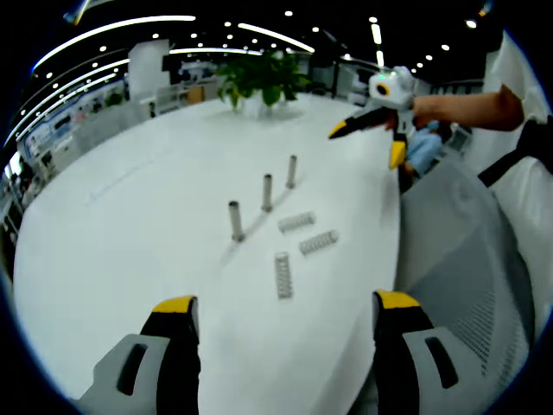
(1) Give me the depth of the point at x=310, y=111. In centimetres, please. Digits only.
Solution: 85.4
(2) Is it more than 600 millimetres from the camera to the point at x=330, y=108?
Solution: yes
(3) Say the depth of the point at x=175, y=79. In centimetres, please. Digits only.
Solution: 340.4
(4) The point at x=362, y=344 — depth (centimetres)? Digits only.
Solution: 13.7
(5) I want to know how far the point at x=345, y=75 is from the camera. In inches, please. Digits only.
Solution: 155.4
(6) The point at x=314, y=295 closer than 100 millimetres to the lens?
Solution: no
